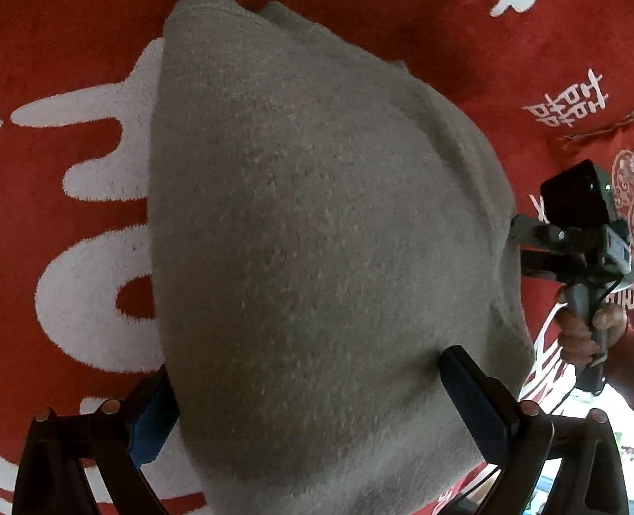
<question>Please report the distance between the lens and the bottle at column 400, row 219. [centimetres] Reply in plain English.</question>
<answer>I can't answer that: there isn't a bottle in the photo.</answer>
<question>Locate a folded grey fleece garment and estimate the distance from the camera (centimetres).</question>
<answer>column 317, row 249, 8.4 cm</answer>
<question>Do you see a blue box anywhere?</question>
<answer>nope</answer>
